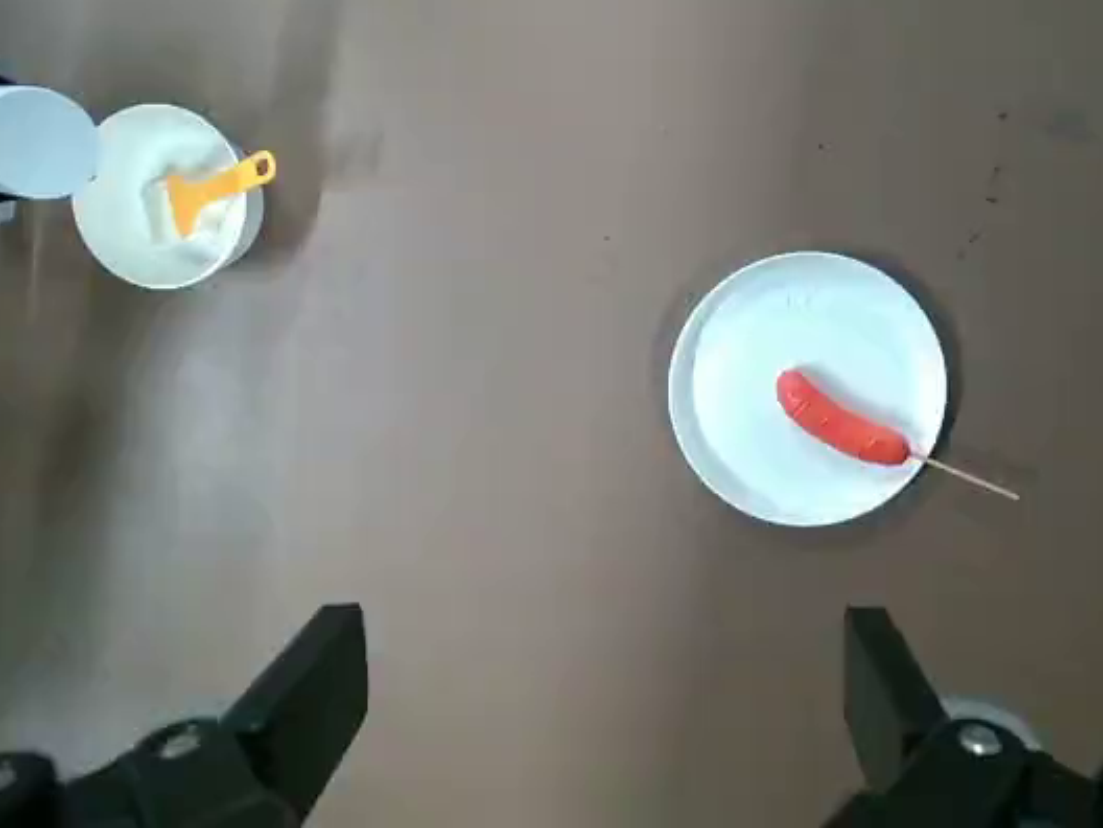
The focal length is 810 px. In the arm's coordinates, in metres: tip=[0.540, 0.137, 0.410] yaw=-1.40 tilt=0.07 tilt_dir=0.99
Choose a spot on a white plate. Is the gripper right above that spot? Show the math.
White plate: pixel (826, 314)
Going straight down, the gripper lands at: (675, 372)
Offset right in the image ~ 0.101 m
Offset up in the image ~ 0.038 m
Image right, in the arm's axes = (cos(yaw), sin(yaw)) = (cos(-1.40), sin(-1.40)) = (0.170, -0.985)
Image up, in the arm's axes = (-sin(yaw), cos(yaw)) = (0.985, 0.170)
Move = offset right * image right + offset up * image up = 0.101 * (0.170, -0.985) + 0.038 * (0.985, 0.170) = (0.055, -0.093) m
New position = tip + move = (0.540, 0.137) + (0.055, -0.093) = (0.595, 0.044) m
Length of the move = sqrt(0.055**2 + (-0.093)**2) = 0.108 m
Lined up (within 0.02 m)? 0.108 >= 0.02, so no
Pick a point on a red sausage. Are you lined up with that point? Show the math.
Red sausage: pixel (872, 442)
Going straight down, the gripper lands at: (675, 372)
Offset right in the image ~ 0.127 m
Offset up in the image ~ -0.043 m
Image right, in the arm's axes = (cos(yaw), sin(yaw)) = (cos(-1.40), sin(-1.40)) = (0.170, -0.985)
Image up, in the arm's axes = (-sin(yaw), cos(yaw)) = (0.985, 0.170)
Move = offset right * image right + offset up * image up = 0.127 * (0.170, -0.985) + (-0.043) * (0.985, 0.170) = (-0.021, -0.132) m
New position = tip + move = (0.540, 0.137) + (-0.021, -0.132) = (0.519, 0.005) m
Length of the move = sqrt((-0.021)**2 + (-0.132)**2) = 0.134 m
Lined up (within 0.02 m)? 0.134 >= 0.02, so no
